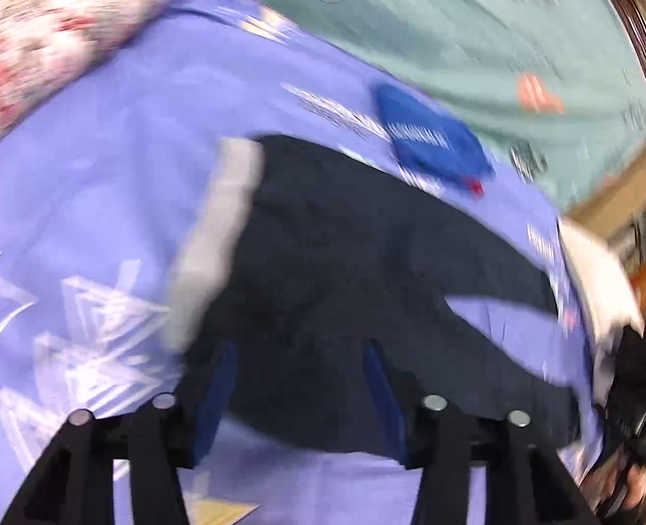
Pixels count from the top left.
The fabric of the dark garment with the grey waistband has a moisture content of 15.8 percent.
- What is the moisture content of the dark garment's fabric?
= 15.8 percent
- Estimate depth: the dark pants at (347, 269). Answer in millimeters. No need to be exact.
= 278
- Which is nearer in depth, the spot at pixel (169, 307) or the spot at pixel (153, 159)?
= spot at pixel (169, 307)
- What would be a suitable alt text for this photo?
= A two-armed robot gripper reaches over dark pants spread on a purple printed bedsheet.
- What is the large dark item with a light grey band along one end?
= It is a pair of pants laid flat.
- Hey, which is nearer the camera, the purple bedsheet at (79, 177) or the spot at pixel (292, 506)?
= spot at pixel (292, 506)
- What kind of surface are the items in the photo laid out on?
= A bed with a printed sheet
